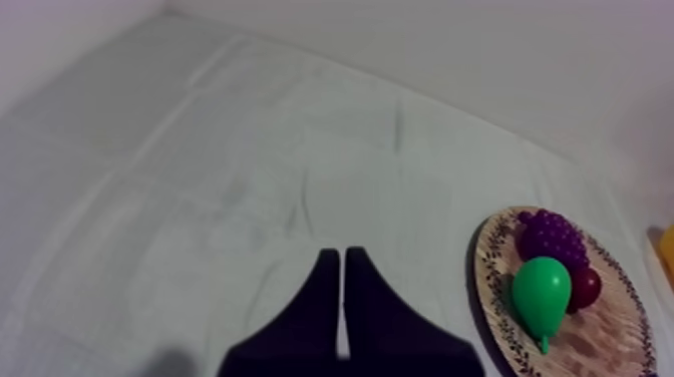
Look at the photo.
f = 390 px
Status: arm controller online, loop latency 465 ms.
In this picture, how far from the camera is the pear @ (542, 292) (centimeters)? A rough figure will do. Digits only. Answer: 31
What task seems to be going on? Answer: A gripper seems to be getting ready to handle toy fruit on a table.
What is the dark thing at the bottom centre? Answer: It is the pair of dark gripper fingers.
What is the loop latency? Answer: The loop latency is 465 ms.
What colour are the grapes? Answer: Dark purple.
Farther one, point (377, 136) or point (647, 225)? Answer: point (647, 225)
